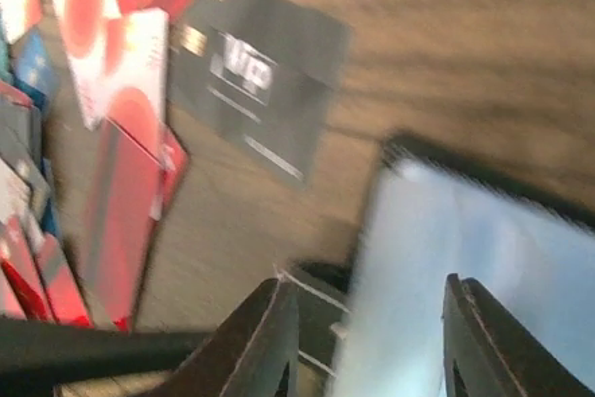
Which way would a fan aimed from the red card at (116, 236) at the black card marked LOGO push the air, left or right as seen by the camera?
Right
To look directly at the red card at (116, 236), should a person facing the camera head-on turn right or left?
Right
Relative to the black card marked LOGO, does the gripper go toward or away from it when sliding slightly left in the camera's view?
Toward
